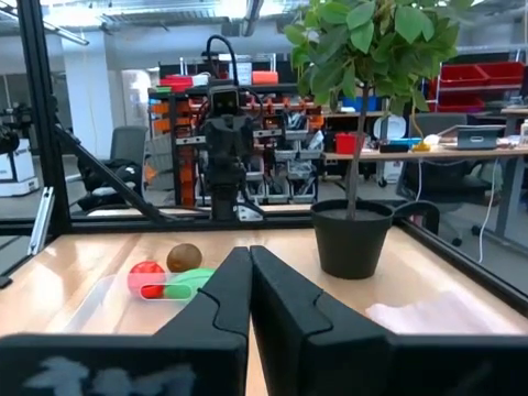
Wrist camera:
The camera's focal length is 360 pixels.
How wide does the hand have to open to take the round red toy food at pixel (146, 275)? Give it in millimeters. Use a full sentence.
The round red toy food at pixel (146, 275) is approximately 51 millimeters in width.
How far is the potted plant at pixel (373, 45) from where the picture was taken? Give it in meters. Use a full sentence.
The potted plant at pixel (373, 45) is at a depth of 0.384 meters.
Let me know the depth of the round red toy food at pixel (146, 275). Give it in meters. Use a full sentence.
From the viewpoint of this photo, the round red toy food at pixel (146, 275) is 0.480 meters away.
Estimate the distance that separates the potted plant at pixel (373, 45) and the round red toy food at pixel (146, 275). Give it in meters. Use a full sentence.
The Euclidean distance from the potted plant at pixel (373, 45) to the round red toy food at pixel (146, 275) measures 0.390 meters.
